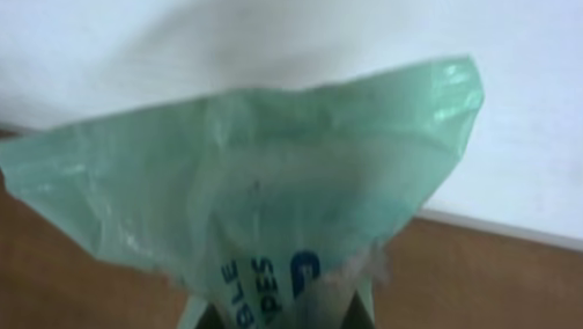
Input: Depth order question: does the point at [499, 312] come after the point at [531, 48] going away from the camera?
Output: yep
Input: I'm checking: the point at [519, 234] further than 20 centimetres from the camera?
Output: yep
Input: Which object lies further away from the lens, the point at [0, 309] or the point at [419, 133]?
Output: the point at [0, 309]
Input: Tell me how far into the scene the point at [336, 57] sits, measured from the camera. (Unit: centimeters) Spell it out.
Output: twenty centimetres
Input: If you stretched a string from the point at [336, 57] straight to the point at [419, 133], how long would it be? (Unit: centimeters) Spell it out.
Output: six centimetres
Input: How far would I have to move to get from the point at [224, 8] to the point at [531, 48] in a straight line? (Unit: centimeters) Spell it out.
Output: fifteen centimetres
Input: How far from the camera would you say the point at [224, 8] is? (Unit: centimeters) Spell it out.
Output: twenty centimetres
